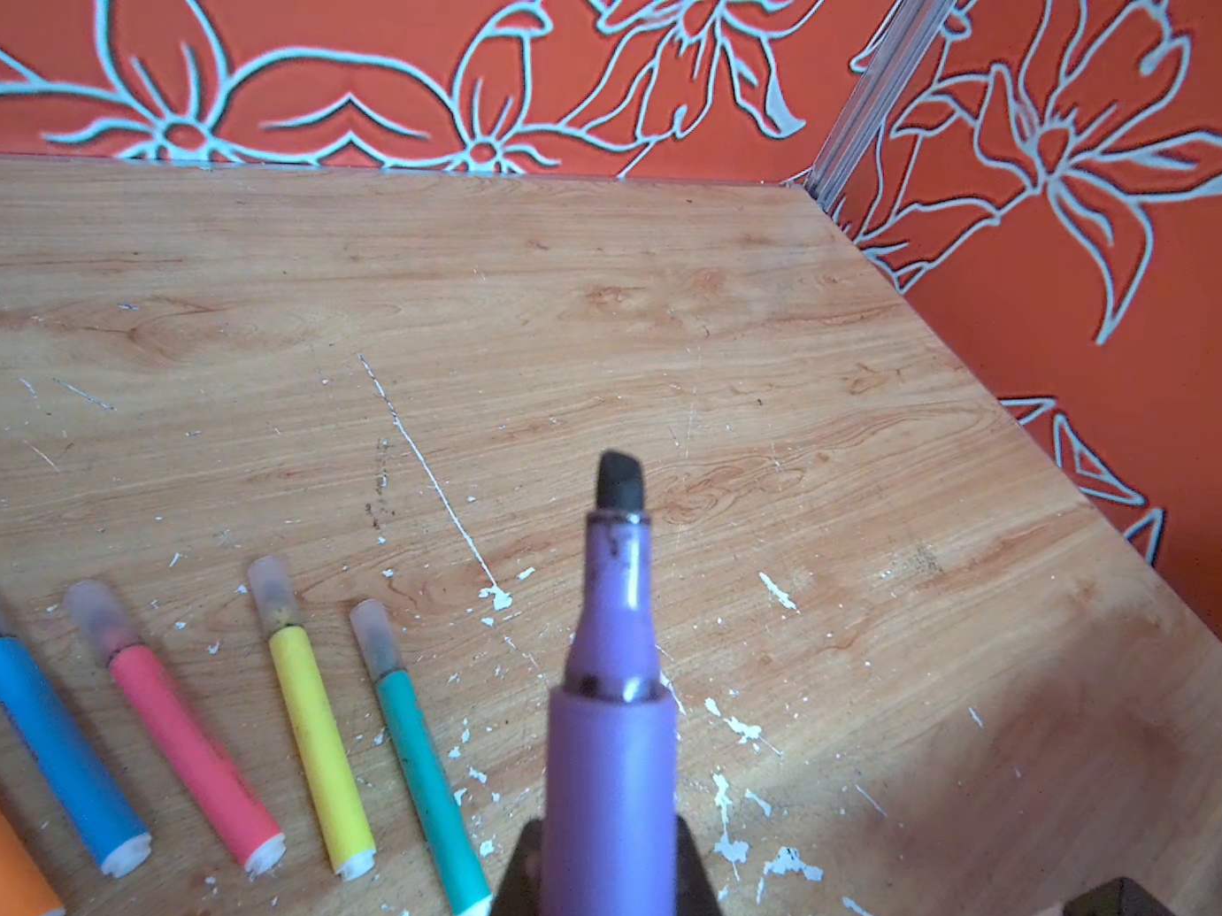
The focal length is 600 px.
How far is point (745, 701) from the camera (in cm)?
32.3
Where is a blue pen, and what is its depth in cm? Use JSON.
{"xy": [96, 805], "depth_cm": 21.0}
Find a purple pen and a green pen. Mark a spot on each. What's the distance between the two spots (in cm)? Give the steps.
Purple pen: pixel (609, 831), depth ≈ 6.1 cm
Green pen: pixel (426, 780), depth ≈ 24.6 cm
Offset in the image plane ≈ 10.1 cm
Depth offset = 24.6 − 6.1 = 18.5 cm
Total distance = √(offset in the image plane² + depth offset²) = √(10.1² + 18.5²) = 21.1 cm
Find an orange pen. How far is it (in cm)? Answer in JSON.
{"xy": [19, 904], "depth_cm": 19.1}
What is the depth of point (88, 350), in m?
0.319
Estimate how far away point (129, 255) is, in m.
0.361
